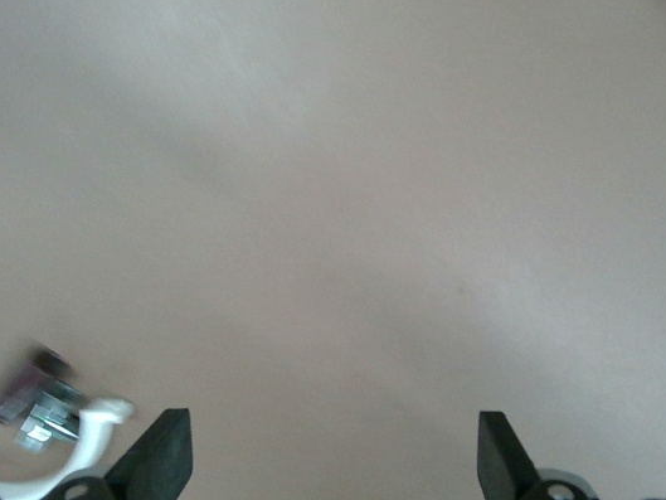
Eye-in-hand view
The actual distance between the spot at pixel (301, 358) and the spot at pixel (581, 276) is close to 254 millimeters.
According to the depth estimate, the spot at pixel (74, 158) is 402 millimeters from the camera.
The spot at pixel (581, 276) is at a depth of 412 millimeters.
